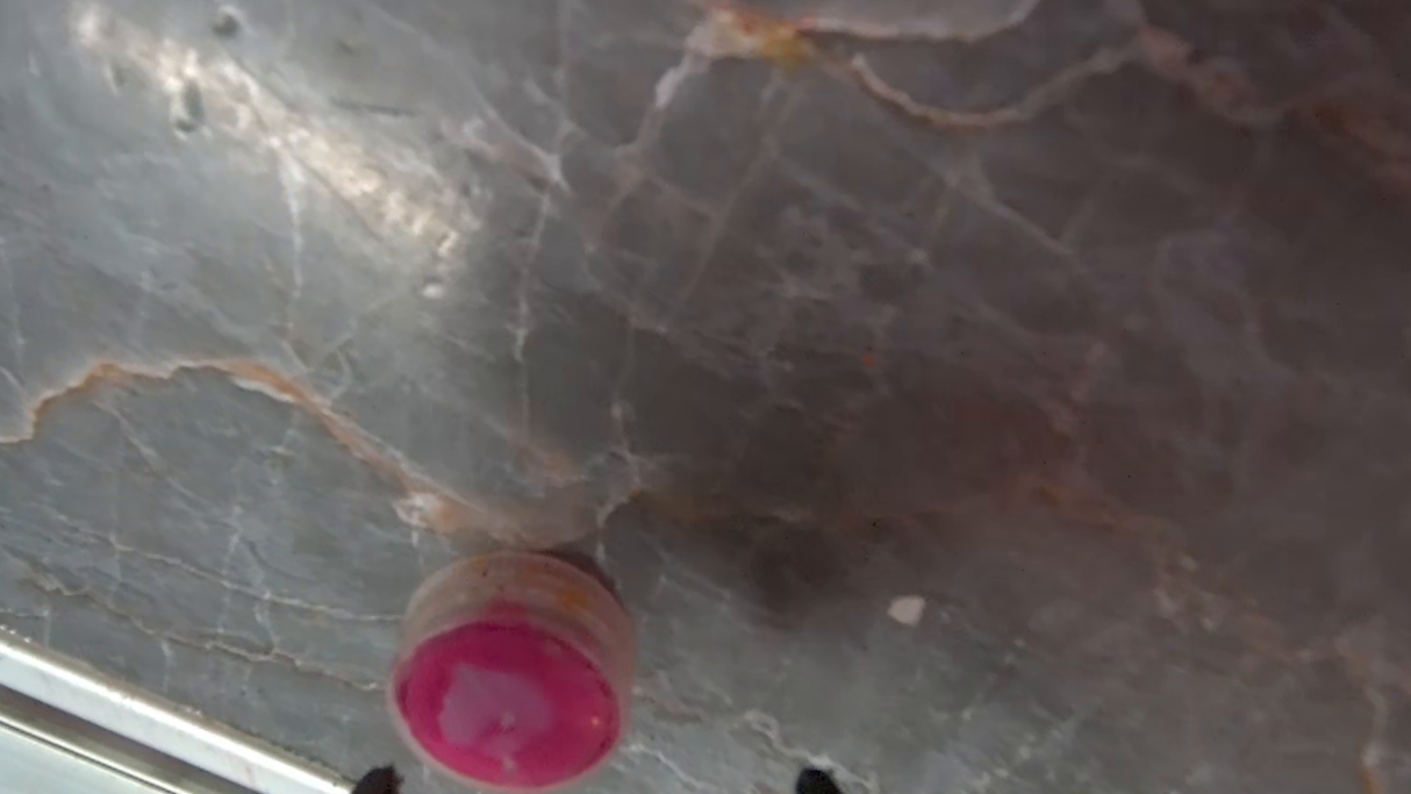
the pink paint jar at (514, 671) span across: 3.1 cm
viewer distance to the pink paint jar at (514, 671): 10.3 cm
